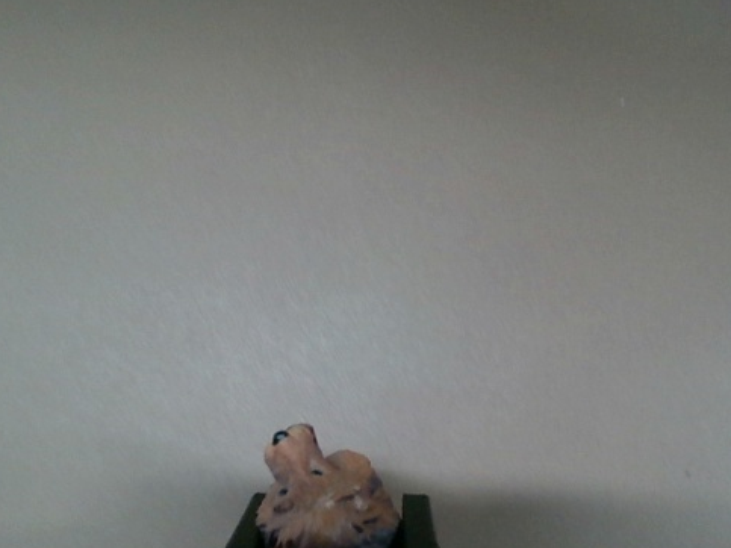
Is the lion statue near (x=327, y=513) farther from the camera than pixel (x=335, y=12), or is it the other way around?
pixel (x=335, y=12)
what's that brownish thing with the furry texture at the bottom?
it looks like a small painted animal figurine.
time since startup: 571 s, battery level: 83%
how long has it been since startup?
it's been 571 seconds since startup.
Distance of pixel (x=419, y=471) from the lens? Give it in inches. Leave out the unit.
7.5
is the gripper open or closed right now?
it's partly open, with something between its jaws.
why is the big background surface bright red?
it's not red, it's grey
